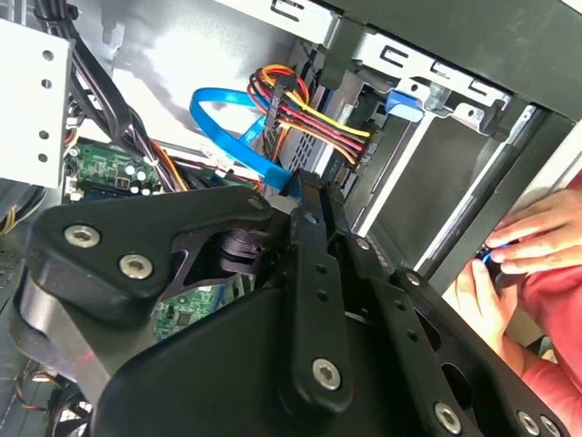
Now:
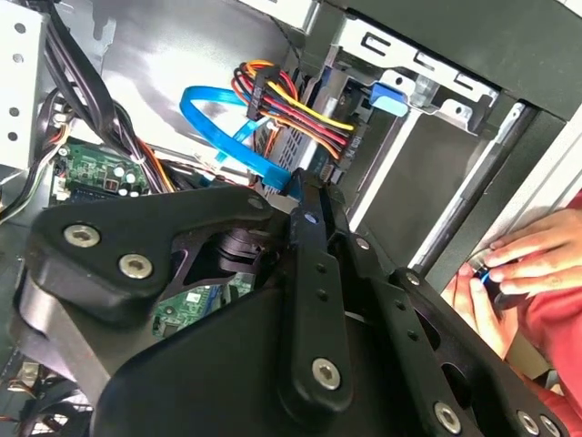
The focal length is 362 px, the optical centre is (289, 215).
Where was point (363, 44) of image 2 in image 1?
[382, 57]
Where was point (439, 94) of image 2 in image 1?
[453, 97]
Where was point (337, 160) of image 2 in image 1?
[354, 165]
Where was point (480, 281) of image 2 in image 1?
[482, 262]
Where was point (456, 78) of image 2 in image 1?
[471, 85]
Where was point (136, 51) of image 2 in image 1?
[142, 48]
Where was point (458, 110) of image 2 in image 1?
[471, 113]
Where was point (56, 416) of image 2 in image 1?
[81, 403]
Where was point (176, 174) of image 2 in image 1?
[188, 172]
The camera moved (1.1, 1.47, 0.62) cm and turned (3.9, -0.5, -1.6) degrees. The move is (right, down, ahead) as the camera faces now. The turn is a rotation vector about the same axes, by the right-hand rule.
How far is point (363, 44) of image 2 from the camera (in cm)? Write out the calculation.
Same point in image 1: (382, 57)
Lens distortion: small
With the camera's turn undone = (382, 57) rotated by (-3.9, 0.5, 1.6) degrees = (387, 88)
Shift in y = 88 - 44 = 44 px
Pixels from centre = 88 - 215 = -127 px
Depth = (focal length × move down - pixels from centre × move ahead) / shift = (362 × 1.47 - (-127) × 0.62) / 44 = (532.14 - (-78.74)) / 44 = 610.88 / 44 = 13.9 cm
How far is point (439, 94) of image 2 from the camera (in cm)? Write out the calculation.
Same point in image 1: (453, 97)
Lens distortion: small
With the camera's turn undone = (453, 97) rotated by (-3.9, 0.5, 1.6) degrees = (456, 128)
Shift in y = 128 - 94 = 34 px
Pixels from centre = 128 - 215 = -87 px
Depth = (focal length × move down - pixels from centre × move ahead) / shift = (362 × 1.47 - (-87) × 0.62) / 34 = (532.14 - (-53.94)) / 34 = 586.08 / 34 = 17.2 cm
